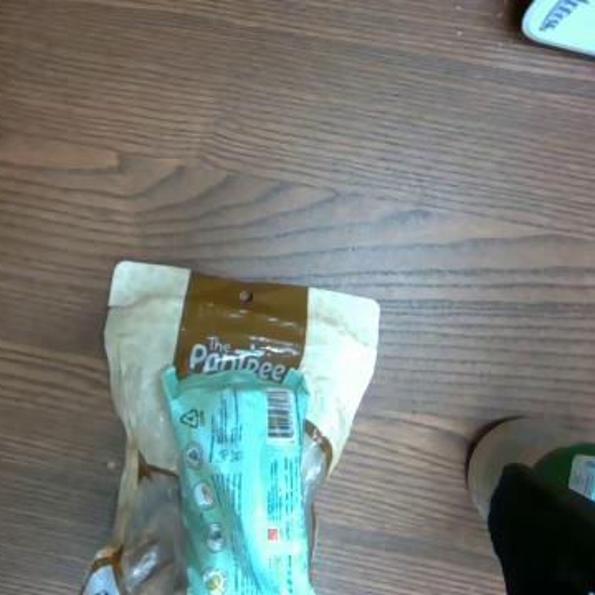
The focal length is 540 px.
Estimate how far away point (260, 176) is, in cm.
31.6
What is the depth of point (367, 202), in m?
0.32
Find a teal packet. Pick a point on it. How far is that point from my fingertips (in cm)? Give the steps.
Where the fingertips would meet: at (222, 488), depth ≈ 9.5 cm
Teal packet: at (238, 414), depth ≈ 26.6 cm
Ahead = object depth − fingertip depth = 26.6 − 9.5 = 17.1 cm
Right of the fingertips ≈ 0.6 cm
Down from the fingertips ≈ 2.3 cm
Straight-line distance = √(ahead² + right² + down²) = √(17.1² + 0.6² + 2.3²) = 17.3 cm
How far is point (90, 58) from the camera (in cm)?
31.9
